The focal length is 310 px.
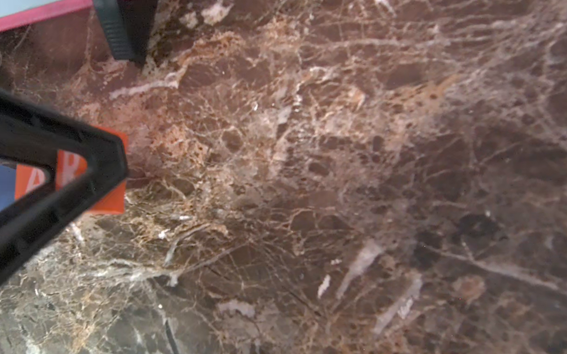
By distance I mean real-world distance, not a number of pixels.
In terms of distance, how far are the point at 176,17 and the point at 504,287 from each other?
177 millimetres

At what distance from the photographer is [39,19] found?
0.158 metres

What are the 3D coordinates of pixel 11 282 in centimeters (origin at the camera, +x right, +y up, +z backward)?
(-14.9, -5.3, -14.5)

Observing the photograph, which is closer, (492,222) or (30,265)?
(492,222)

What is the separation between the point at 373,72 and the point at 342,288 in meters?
0.080

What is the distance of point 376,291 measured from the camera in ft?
0.378

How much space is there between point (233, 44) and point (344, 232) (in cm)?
9.7

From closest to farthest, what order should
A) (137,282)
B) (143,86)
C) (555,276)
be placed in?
(555,276)
(137,282)
(143,86)

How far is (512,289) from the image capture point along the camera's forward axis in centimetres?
10.9

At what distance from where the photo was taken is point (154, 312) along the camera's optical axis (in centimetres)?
12.7

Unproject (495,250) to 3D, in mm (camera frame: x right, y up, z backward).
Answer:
(67, -23, -113)

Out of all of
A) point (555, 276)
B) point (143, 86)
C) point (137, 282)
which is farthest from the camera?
point (143, 86)

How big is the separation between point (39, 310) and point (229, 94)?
0.140 m

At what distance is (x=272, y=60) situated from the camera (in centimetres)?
14.7

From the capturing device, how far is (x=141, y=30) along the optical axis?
0.158 m

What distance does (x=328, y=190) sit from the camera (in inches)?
5.03

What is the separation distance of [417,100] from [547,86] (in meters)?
0.038

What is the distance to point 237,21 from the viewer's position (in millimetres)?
157

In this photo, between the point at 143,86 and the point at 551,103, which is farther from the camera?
the point at 143,86

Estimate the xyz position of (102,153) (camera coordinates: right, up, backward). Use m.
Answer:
(-0.064, 0.008, -0.103)

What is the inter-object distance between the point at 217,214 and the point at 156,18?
0.353 feet

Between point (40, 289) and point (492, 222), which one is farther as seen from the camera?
point (40, 289)

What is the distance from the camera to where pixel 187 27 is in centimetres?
16.2
